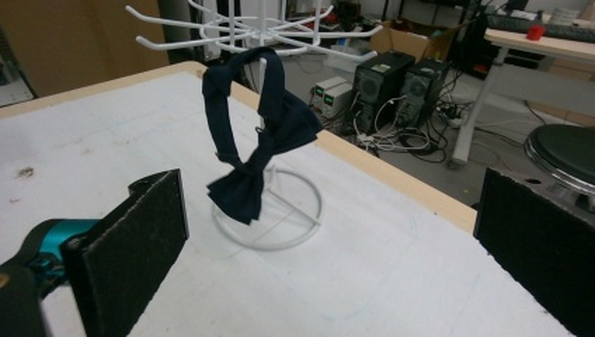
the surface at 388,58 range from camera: 170 centimeters.
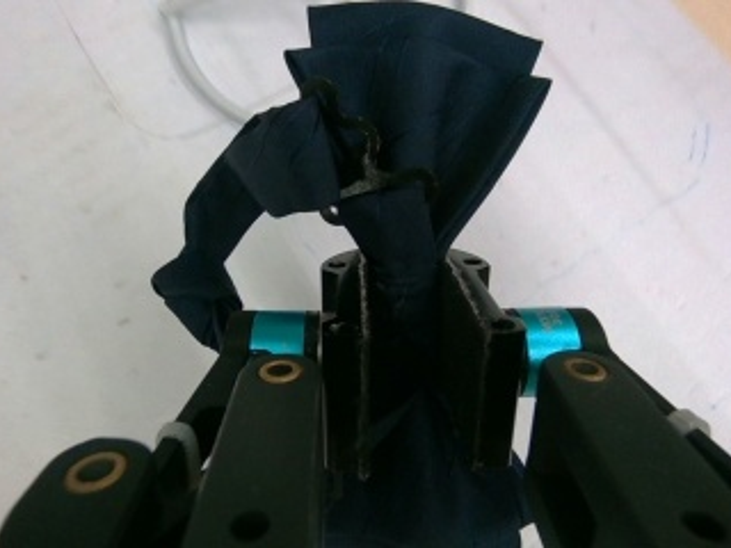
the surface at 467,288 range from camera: 9 centimeters.
